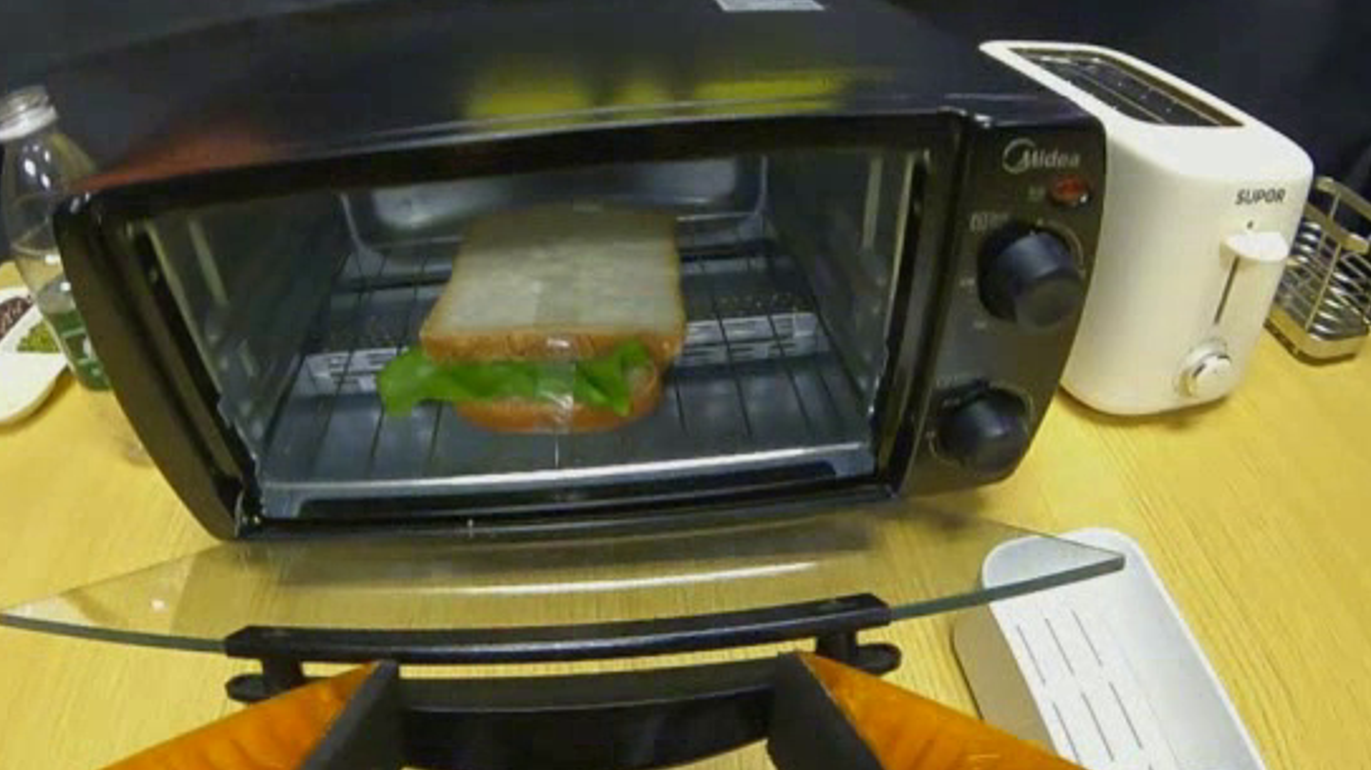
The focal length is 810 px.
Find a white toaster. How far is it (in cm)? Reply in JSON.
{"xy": [1203, 167], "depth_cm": 25.2}
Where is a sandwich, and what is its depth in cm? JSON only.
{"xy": [551, 331], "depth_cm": 30.5}
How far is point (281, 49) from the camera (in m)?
0.596
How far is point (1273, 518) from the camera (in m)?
0.270
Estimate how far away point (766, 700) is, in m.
0.138
